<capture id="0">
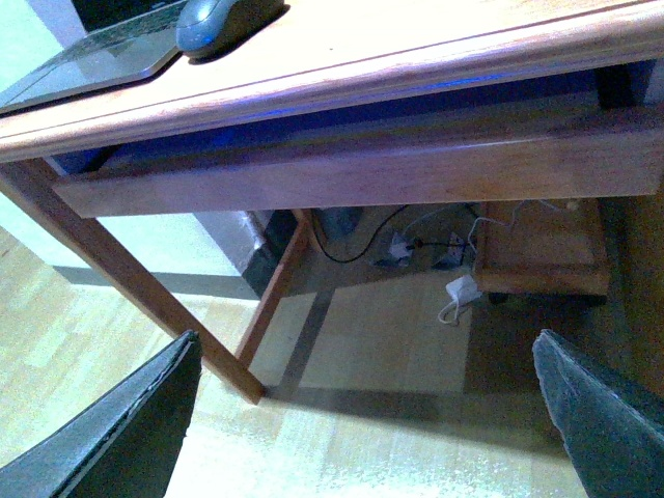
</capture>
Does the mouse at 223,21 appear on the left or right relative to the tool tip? left
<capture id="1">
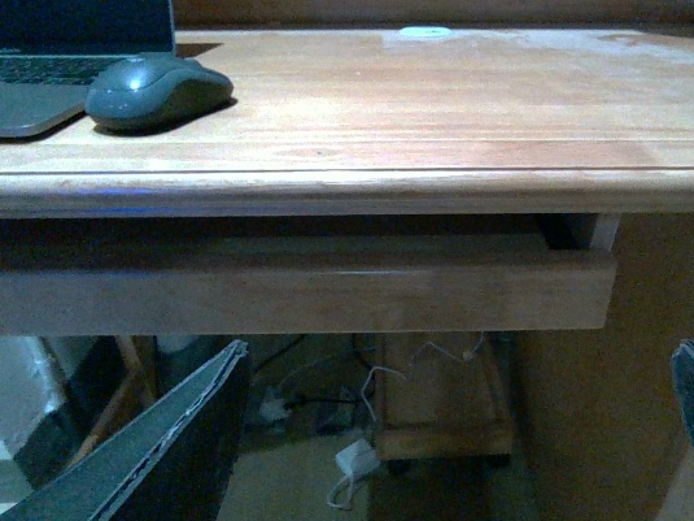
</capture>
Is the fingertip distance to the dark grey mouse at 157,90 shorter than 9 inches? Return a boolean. false
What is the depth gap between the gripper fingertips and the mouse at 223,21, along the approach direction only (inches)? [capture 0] about 10.7 inches
